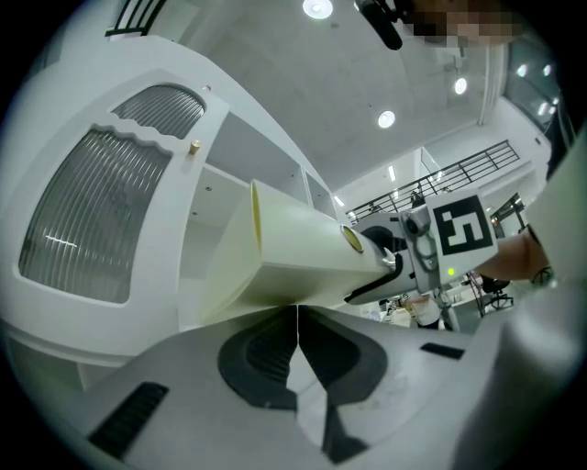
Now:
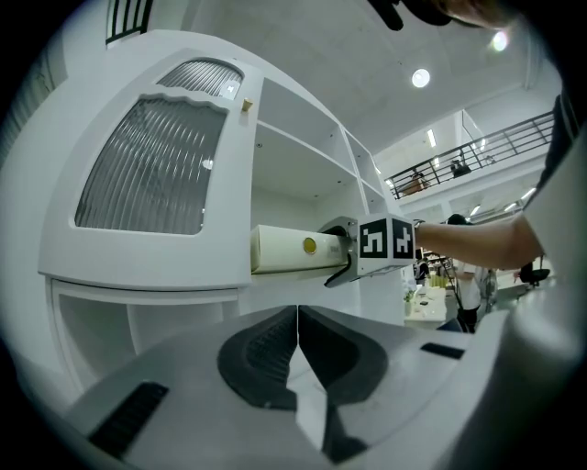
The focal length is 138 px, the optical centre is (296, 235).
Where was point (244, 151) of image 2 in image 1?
[180, 202]
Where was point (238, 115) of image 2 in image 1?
[181, 159]
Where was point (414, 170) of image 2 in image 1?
[372, 204]
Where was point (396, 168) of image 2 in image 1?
[357, 202]
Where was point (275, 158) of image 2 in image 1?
[226, 200]
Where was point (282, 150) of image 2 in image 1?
[233, 193]
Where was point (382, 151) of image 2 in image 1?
[345, 186]
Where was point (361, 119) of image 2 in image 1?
[328, 156]
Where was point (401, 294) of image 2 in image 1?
hidden
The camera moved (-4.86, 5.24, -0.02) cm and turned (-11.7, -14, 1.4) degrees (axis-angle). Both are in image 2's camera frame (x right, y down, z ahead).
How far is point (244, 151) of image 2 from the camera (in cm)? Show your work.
Match in image 1: (180, 202)
Lens distortion: too large to triangulate
Depth ~ 19.8 cm
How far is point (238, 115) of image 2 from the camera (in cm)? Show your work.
Match in image 1: (181, 159)
Lens distortion: too large to triangulate
Depth ~ 20.3 cm
